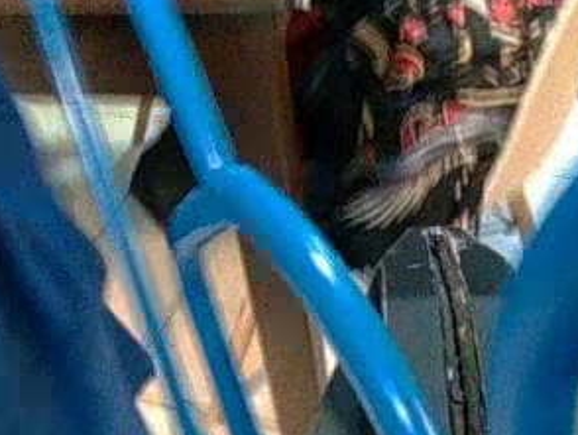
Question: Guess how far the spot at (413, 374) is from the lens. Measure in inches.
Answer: 2.9

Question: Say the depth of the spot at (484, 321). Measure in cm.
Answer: 8.2

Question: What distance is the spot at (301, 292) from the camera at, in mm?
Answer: 81

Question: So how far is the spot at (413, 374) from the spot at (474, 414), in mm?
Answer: 6

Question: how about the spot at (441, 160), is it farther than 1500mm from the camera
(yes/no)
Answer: no

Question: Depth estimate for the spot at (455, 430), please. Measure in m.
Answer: 0.070

